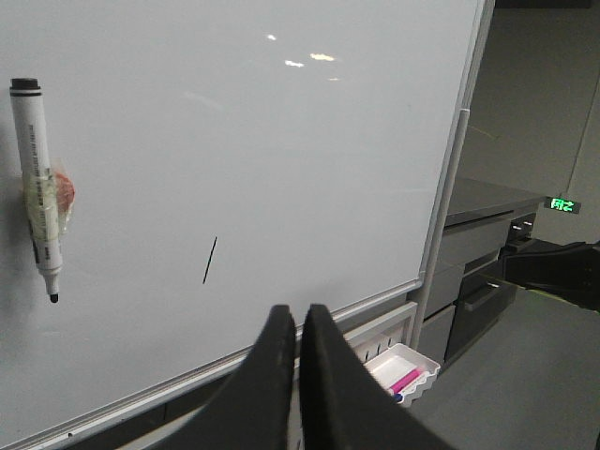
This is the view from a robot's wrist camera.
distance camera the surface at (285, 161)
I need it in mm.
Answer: 461 mm.
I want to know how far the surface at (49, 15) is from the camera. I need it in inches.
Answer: 10.5 in.
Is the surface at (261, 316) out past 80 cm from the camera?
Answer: Nope.
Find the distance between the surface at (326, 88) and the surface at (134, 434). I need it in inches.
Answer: 14.7 in.
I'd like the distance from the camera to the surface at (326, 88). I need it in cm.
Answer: 48.3 cm.
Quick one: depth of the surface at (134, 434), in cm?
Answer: 40.7 cm.
